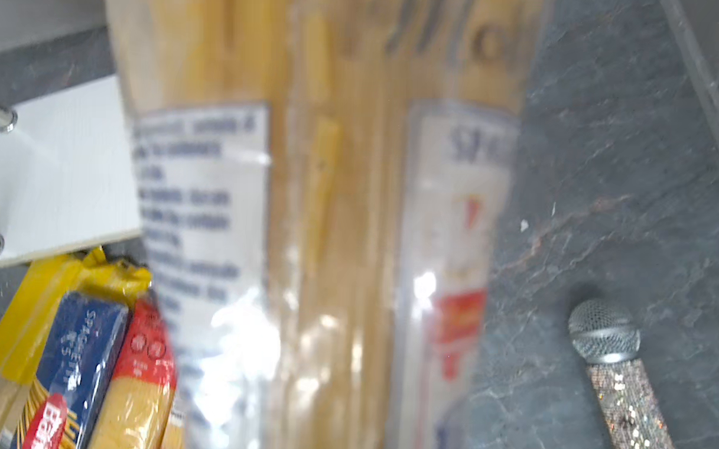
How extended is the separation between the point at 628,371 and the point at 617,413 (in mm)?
32

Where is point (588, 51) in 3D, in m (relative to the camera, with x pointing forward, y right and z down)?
(0.483, 0.249, -0.178)

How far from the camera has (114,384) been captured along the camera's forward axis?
38.9cm

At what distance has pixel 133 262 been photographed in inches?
18.15

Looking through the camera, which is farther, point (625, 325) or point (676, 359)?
point (676, 359)

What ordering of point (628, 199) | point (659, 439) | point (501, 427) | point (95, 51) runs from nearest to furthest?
point (659, 439) < point (501, 427) < point (628, 199) < point (95, 51)

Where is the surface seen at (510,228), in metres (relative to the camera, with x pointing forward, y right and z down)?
(0.431, 0.152, 0.005)

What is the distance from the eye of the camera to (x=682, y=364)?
1.242 feet

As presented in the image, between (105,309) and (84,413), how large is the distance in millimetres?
101

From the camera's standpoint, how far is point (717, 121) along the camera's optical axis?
1.468 ft

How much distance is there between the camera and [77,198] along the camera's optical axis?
0.422 metres

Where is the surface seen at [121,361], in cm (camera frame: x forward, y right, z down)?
(39.5, -25.7, 13.9)

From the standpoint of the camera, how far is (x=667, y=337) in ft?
1.269

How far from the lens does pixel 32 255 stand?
41.2 centimetres

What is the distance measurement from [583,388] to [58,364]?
0.508m

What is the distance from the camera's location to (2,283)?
47.2 centimetres

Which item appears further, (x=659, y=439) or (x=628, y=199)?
(x=628, y=199)

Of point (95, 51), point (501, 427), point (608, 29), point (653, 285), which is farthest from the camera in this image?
point (95, 51)

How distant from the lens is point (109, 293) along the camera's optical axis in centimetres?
42.2

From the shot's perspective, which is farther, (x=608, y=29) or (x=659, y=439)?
(x=608, y=29)

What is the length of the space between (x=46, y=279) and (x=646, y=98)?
0.698m

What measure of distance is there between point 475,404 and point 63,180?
0.503 meters

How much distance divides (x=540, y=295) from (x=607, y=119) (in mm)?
193
